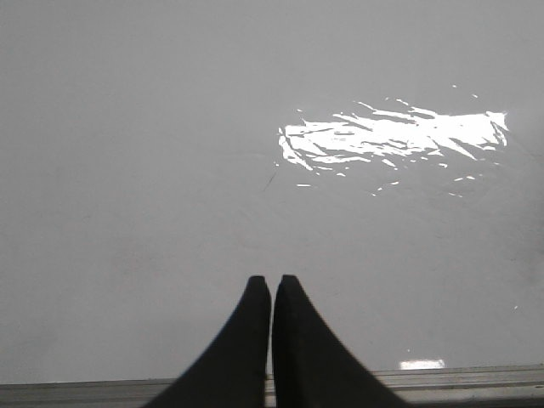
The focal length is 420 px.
the spot at pixel (261, 294) vs the spot at pixel (135, 87) closest: The spot at pixel (261, 294)
depth at the spot at pixel (327, 392): 65 mm
the spot at pixel (108, 352)/the spot at pixel (492, 32) closer to camera: The spot at pixel (108, 352)
